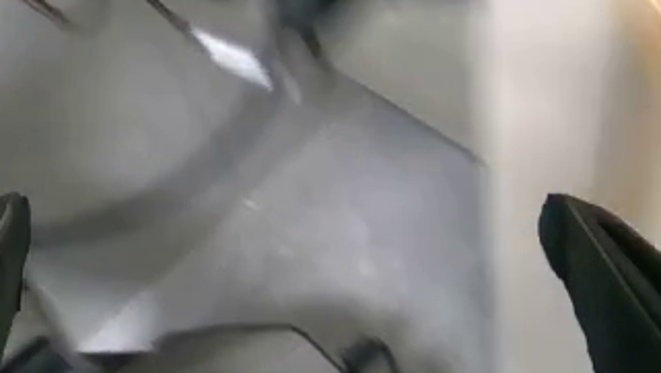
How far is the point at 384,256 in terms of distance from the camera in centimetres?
92.5

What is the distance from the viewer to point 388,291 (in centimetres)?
89.5

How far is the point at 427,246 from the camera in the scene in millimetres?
916

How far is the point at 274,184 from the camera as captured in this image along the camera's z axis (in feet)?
3.41

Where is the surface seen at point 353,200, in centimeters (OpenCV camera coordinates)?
(3.0, 2.2, 98.5)

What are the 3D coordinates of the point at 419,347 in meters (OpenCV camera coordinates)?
(0.107, 0.198, 0.842)

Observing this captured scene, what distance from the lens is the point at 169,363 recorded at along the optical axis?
0.74 metres

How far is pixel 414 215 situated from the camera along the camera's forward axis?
946 millimetres

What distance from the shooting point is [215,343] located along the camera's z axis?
74.7 centimetres

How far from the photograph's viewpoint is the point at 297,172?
1.04 metres

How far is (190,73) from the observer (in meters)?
0.90
